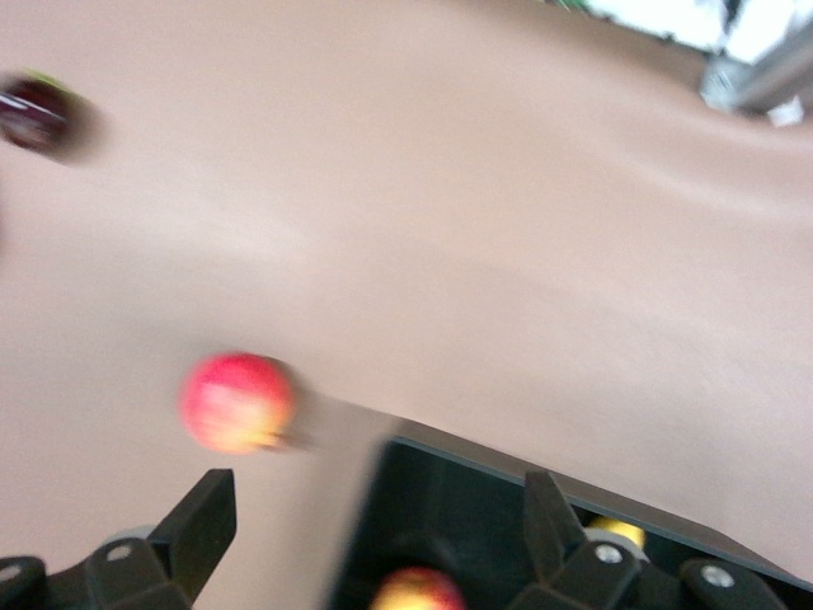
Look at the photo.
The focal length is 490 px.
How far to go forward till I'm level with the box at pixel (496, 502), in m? Approximately 0.247 metres
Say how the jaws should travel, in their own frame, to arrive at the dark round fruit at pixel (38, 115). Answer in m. Left 0.292 metres / up 0.199 metres / forward 0.250 metres
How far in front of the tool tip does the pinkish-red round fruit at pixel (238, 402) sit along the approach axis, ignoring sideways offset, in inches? Approximately 7.8 inches
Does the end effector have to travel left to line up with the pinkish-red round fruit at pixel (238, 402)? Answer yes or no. Yes
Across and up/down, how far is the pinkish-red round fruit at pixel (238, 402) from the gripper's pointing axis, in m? Left 0.117 metres / down 0.023 metres
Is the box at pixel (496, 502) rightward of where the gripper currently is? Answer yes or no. Yes
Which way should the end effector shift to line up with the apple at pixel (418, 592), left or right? Right
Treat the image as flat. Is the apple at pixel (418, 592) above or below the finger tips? Below
